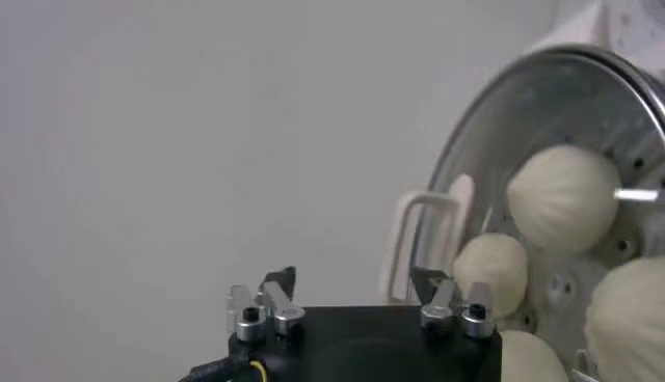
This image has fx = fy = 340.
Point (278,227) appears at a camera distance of 0.552 meters.
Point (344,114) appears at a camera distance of 0.553 meters.
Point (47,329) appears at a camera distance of 0.517 meters.
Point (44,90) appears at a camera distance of 0.487 meters.
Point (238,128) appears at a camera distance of 0.530 meters.
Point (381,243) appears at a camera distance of 0.570 meters.
